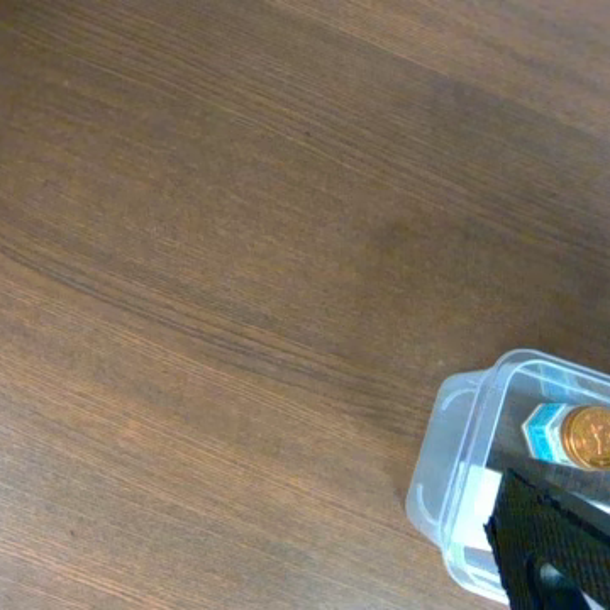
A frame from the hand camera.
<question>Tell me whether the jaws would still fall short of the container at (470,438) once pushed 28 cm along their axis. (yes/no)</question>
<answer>No</answer>
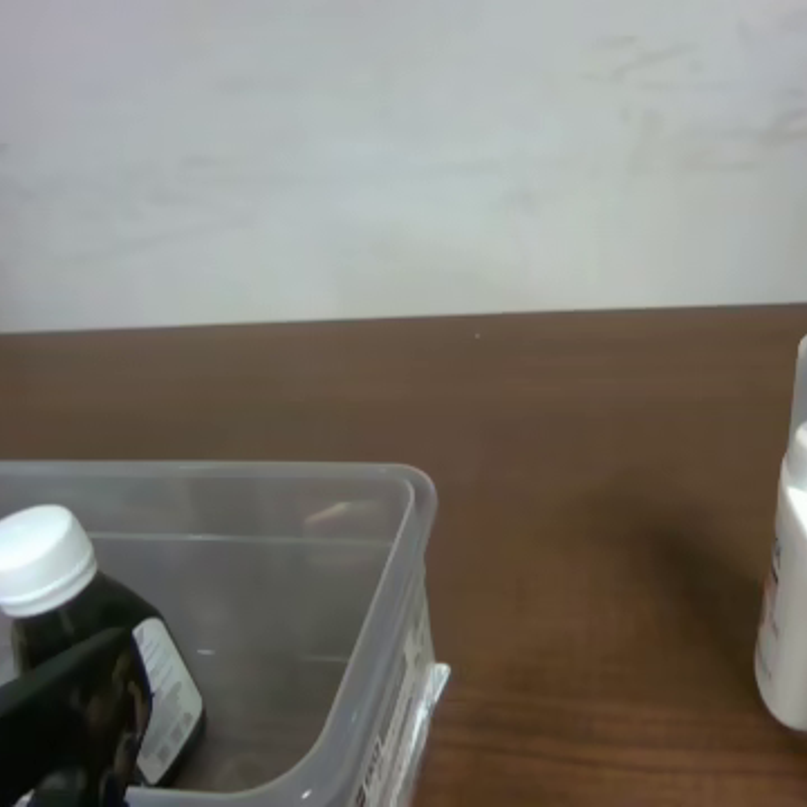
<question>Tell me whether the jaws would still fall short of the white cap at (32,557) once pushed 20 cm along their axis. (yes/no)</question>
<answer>No</answer>
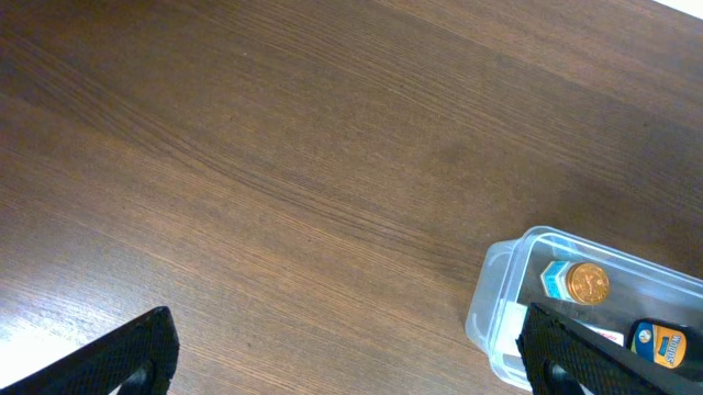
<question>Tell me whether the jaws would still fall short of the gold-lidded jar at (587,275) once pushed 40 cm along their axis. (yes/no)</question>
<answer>No</answer>
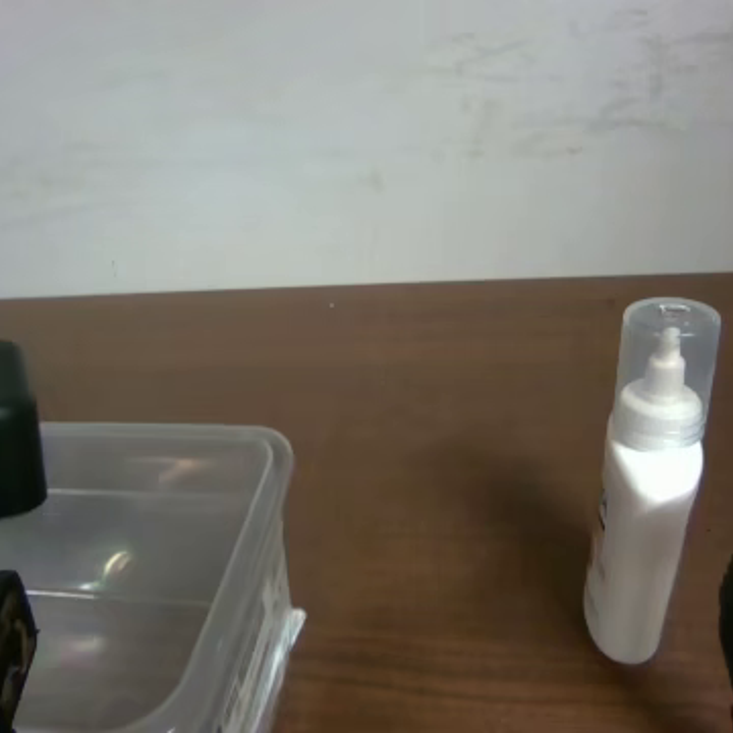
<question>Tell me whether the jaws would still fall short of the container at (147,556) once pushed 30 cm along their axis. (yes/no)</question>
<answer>No</answer>
